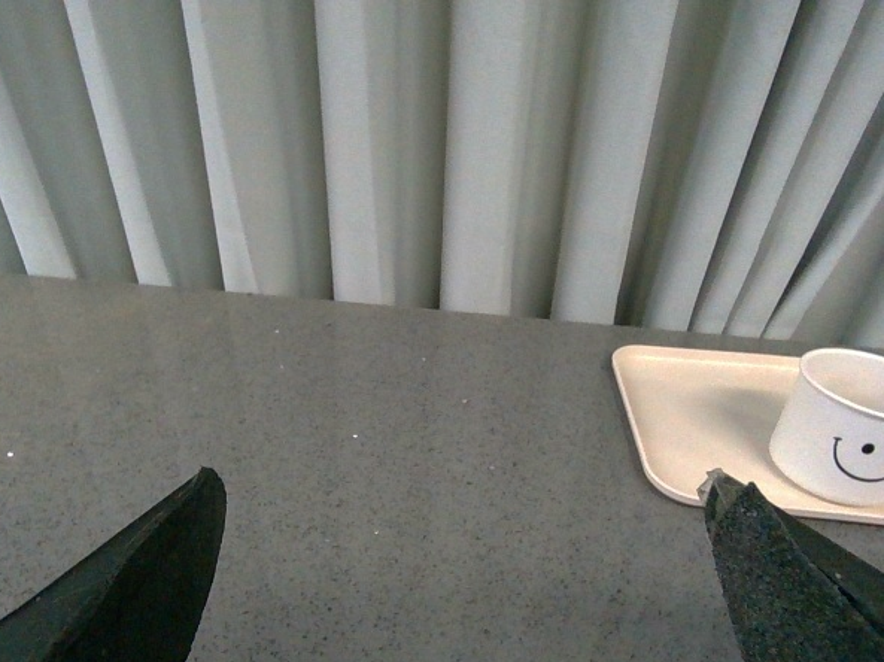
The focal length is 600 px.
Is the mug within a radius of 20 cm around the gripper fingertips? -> No
